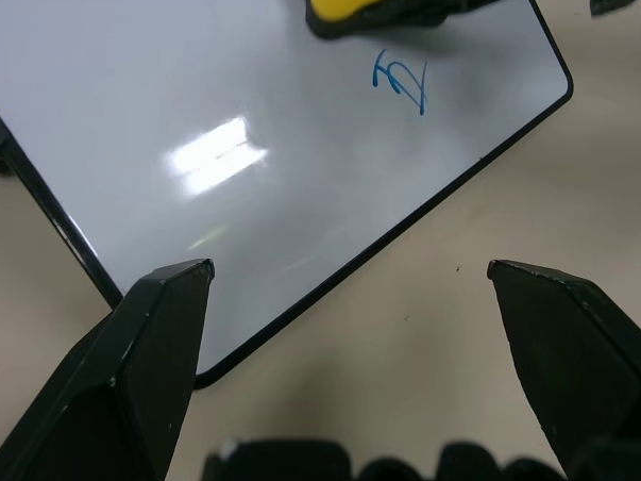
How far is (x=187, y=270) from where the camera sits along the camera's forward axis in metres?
0.089

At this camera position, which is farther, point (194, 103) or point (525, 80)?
point (525, 80)

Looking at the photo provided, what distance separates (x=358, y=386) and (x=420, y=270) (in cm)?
5.9

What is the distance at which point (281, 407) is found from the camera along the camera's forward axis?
5.92 inches

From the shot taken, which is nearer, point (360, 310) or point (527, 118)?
point (360, 310)

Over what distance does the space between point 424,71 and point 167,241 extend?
147mm

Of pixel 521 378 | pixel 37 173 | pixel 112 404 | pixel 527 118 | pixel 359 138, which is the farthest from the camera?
pixel 527 118

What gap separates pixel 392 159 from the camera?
191 mm

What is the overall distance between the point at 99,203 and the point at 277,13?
10.7 centimetres

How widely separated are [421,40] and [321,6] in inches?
2.54

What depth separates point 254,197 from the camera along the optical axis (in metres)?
0.160

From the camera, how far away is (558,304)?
0.077 meters

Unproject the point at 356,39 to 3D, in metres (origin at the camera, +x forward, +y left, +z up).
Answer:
(0.191, -0.017, 0.092)

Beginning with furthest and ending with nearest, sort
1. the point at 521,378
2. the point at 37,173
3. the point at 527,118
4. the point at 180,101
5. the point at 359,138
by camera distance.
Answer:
1. the point at 527,118
2. the point at 359,138
3. the point at 180,101
4. the point at 37,173
5. the point at 521,378

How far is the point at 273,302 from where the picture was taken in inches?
6.23

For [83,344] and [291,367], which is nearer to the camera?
[83,344]

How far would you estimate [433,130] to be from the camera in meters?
0.204

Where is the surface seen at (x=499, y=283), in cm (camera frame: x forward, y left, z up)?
(10.3, -4.4, -1.1)

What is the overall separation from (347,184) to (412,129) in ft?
0.157

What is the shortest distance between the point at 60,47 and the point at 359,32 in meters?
0.122

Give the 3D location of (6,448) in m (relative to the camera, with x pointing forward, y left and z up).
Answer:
(0.052, 0.039, -0.026)

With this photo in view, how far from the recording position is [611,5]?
5.60 inches

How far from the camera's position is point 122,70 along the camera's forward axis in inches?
5.71
